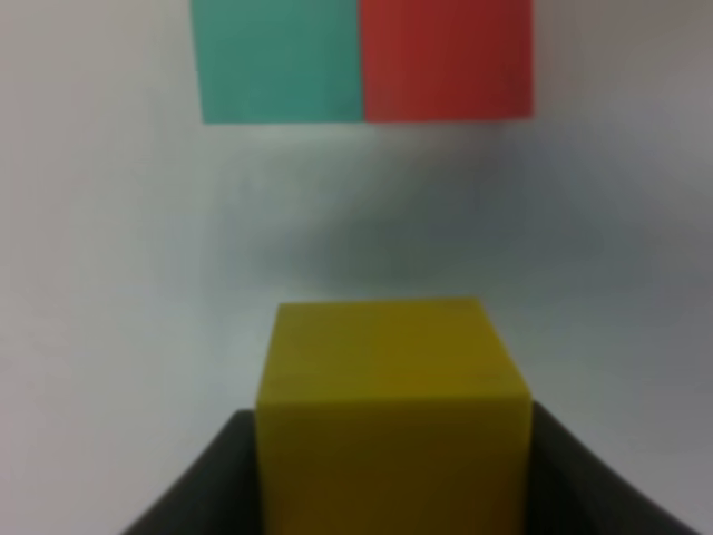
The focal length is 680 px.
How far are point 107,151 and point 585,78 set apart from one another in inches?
5.75

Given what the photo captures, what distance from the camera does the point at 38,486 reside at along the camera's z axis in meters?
0.229

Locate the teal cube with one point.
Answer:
[280,61]

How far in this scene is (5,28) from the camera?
0.682ft

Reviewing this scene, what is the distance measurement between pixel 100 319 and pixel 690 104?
192 millimetres

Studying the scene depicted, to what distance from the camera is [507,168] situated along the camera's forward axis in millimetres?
206

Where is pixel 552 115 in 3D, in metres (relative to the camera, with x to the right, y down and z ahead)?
(0.057, -0.045, 0.202)

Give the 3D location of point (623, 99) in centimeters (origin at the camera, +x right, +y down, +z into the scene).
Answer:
(7.7, -4.9, 20.0)

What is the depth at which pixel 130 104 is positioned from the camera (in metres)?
0.210

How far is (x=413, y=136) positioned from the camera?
205 millimetres

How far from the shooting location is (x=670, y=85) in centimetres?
19.8

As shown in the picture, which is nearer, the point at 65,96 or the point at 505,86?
the point at 505,86

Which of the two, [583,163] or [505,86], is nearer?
[505,86]

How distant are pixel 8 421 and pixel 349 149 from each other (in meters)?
0.143

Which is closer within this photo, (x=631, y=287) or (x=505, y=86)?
(x=505, y=86)

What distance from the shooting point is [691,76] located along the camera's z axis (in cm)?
19.7

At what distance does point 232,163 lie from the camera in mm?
212
